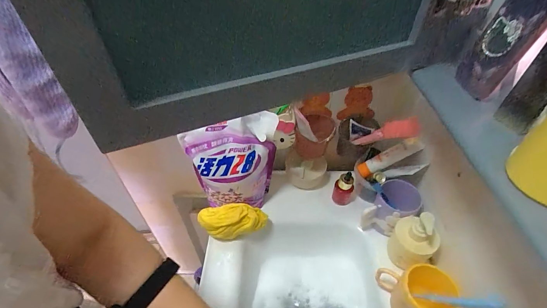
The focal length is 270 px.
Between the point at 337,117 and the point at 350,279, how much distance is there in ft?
1.26

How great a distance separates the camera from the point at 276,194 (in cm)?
70.6

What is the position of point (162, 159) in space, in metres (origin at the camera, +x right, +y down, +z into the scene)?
(-0.341, 0.017, 0.837)

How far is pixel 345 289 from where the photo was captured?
612mm

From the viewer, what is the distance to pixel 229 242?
635 millimetres

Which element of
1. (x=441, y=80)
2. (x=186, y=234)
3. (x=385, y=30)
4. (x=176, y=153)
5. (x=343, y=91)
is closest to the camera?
(x=385, y=30)

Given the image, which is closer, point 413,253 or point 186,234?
point 413,253

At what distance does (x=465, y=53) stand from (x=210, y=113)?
0.41m

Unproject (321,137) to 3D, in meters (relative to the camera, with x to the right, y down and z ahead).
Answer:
(0.111, -0.039, 0.634)

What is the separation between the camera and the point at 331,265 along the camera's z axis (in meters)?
0.64

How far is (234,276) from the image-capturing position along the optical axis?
0.62 metres

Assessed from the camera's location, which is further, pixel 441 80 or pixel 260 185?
pixel 260 185

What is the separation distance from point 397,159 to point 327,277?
319 mm

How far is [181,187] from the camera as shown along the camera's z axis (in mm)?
899

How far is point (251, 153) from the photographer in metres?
0.57

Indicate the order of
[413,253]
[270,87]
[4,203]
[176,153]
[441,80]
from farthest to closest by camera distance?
[176,153] > [413,253] > [441,80] > [270,87] > [4,203]

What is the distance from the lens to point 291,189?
71.2cm

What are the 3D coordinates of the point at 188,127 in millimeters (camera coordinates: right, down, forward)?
(-105, -33, 337)

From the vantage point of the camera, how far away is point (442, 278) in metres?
0.47

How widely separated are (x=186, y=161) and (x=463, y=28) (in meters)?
0.73

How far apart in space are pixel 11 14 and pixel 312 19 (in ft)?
1.24

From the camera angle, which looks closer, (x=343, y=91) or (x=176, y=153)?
(x=343, y=91)

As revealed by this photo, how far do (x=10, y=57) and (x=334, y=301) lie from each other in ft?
2.35
